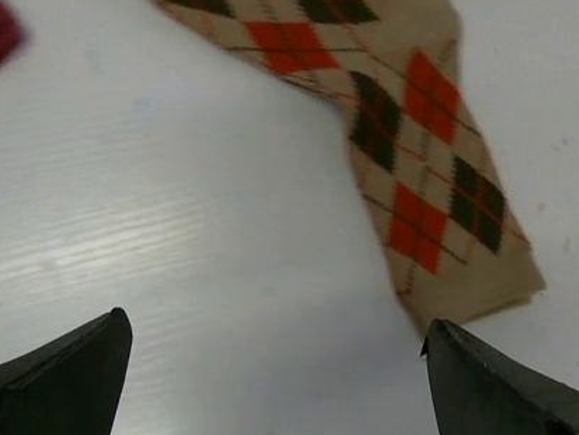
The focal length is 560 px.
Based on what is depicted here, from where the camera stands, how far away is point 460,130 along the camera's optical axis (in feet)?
1.021

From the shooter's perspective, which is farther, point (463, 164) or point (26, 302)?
point (463, 164)

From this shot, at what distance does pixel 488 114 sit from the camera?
32.2cm

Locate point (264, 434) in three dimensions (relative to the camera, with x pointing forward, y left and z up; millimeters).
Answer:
(292, 13, -117)

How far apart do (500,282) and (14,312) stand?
26.0cm

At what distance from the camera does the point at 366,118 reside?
0.298m

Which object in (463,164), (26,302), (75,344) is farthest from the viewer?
(463,164)

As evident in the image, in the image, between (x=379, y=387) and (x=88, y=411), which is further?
(x=379, y=387)

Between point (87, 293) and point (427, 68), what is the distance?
21.9 centimetres

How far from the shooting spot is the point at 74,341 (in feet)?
0.384

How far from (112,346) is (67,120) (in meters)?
0.201

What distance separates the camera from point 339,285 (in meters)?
0.304

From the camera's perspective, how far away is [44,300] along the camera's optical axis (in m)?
0.289

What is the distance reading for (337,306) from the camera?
0.303 meters

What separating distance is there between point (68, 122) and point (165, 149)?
2.06 inches

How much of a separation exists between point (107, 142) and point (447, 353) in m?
0.232

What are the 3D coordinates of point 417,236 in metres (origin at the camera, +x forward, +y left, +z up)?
(0.302, -0.070, -0.011)

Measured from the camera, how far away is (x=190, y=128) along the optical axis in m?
0.306

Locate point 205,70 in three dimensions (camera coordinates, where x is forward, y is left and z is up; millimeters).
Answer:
(310, 46, 79)

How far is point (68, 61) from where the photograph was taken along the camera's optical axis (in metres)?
0.304

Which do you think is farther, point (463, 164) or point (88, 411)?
point (463, 164)

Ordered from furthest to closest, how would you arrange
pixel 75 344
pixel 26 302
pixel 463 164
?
pixel 463 164 > pixel 26 302 > pixel 75 344

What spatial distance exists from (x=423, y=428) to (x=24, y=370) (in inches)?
9.90
